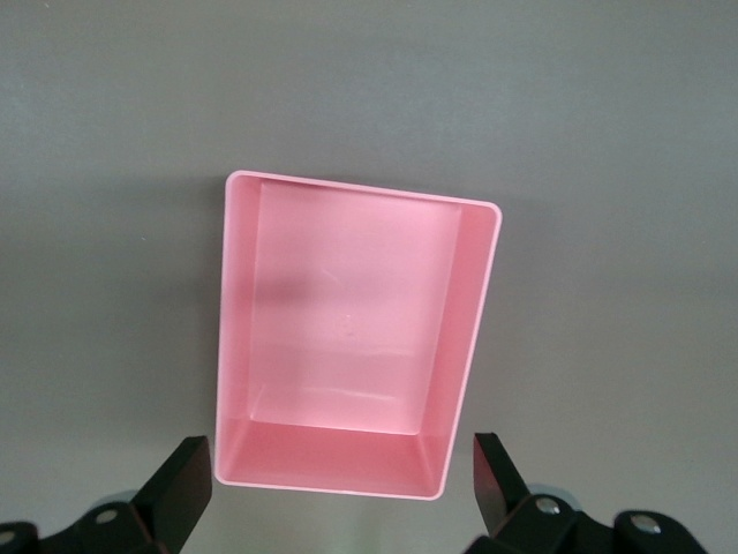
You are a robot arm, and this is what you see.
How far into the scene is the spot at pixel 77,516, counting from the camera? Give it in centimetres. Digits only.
57.6
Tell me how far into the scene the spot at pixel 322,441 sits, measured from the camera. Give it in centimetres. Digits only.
53.7
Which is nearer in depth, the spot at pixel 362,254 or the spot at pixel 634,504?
spot at pixel 362,254
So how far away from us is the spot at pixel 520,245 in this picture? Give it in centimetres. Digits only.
50.1
